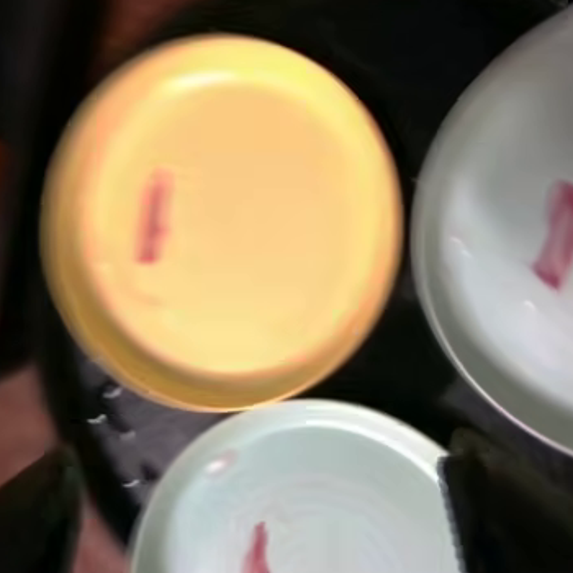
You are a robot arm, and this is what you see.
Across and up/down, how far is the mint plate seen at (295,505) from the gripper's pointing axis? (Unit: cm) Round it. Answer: The in-plane displacement from the gripper axis to the mint plate seen at (295,505) amounts to 2 cm right and 14 cm down.
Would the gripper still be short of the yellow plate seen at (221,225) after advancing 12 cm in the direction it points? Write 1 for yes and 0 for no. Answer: 1
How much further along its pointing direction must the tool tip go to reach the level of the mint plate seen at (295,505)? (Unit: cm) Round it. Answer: Roughly 13 cm ahead of the tips.
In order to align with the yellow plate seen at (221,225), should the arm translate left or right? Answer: The yellow plate seen at (221,225)? left.
